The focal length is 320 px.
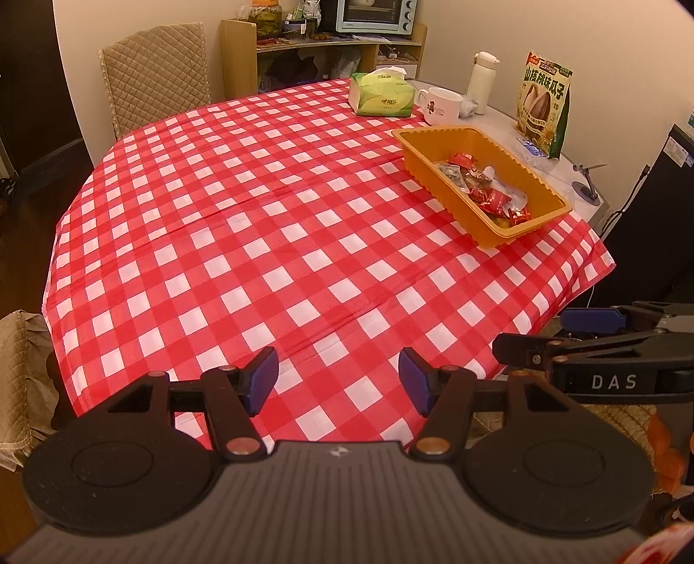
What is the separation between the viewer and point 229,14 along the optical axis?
104.1cm

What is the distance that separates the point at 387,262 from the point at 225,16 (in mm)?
1424

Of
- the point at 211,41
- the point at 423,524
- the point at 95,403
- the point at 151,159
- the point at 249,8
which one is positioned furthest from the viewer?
the point at 211,41

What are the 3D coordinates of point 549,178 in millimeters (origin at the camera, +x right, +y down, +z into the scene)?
(494, -224, 616)

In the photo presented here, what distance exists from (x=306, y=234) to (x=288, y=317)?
0.423 ft

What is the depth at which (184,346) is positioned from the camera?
1.020 feet

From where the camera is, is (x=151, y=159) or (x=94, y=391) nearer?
(x=94, y=391)

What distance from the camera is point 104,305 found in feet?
1.071

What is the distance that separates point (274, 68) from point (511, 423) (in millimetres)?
1678

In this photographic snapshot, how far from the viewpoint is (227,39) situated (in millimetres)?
1085

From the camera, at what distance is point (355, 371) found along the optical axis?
312 mm

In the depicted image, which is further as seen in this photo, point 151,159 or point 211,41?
point 211,41

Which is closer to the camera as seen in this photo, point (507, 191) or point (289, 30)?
point (507, 191)

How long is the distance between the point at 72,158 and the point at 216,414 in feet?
9.696

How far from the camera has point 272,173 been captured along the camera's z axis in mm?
509

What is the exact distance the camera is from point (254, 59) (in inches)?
38.50

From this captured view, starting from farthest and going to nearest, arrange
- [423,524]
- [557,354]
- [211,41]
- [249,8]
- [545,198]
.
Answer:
[211,41] > [249,8] > [545,198] > [557,354] > [423,524]

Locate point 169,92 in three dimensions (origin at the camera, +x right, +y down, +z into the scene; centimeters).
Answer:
(-67.5, -72.8, 101.6)

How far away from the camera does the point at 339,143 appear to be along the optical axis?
0.588 m

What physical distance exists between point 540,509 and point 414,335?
0.311 m

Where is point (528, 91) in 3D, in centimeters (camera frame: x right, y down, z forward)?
(51.6, -49.8, 66.6)

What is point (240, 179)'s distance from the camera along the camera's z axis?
1.624ft

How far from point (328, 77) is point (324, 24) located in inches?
13.14
